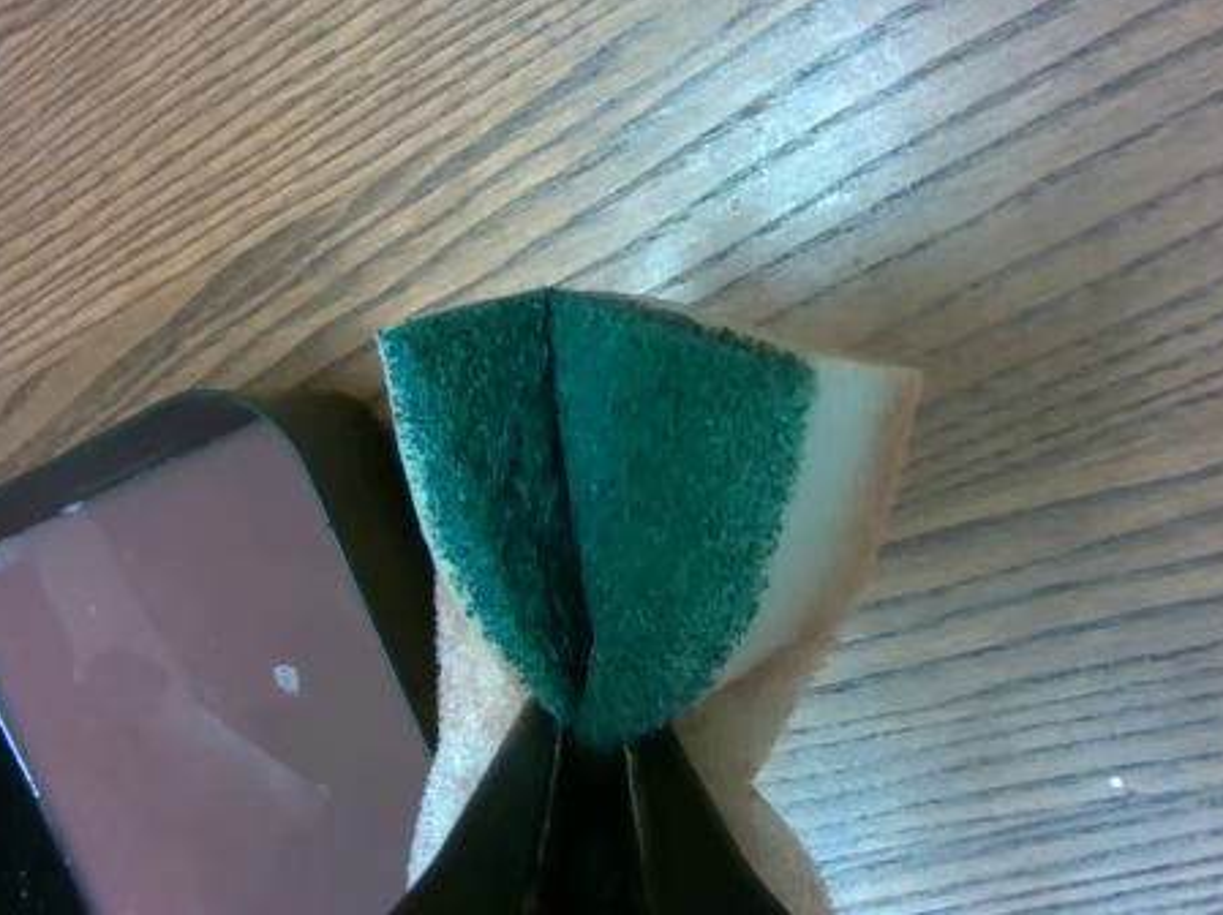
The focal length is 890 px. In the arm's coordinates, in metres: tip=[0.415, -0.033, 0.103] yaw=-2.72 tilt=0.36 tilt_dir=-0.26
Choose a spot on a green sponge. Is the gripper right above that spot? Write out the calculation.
Green sponge: at (600, 415)
Going straight down, the gripper lands at: (586, 745)
Gap right in the picture ≈ 0.002 m
Gap up in the picture ≈ 0.038 m
Picture right, in the arm's axes = (cos(yaw), sin(yaw)) = (cos(-2.72), sin(-2.72)) = (-0.912, -0.409)
Picture up, in the arm's axes = (-sin(yaw), cos(yaw)) = (0.409, -0.912)
Move = gap right * picture right + gap up * picture up = 0.002 * (-0.912, -0.409) + 0.038 * (0.409, -0.912) = (0.014, -0.035) m
Target = tip + move = (0.415, -0.033) + (0.014, -0.035) = (0.429, -0.068) m
Distance to move = sqrt(0.014^2 + (-0.035)^2) = 0.038 m
Lined up (within 0.02 m)? 0.038 >= 0.02, so no
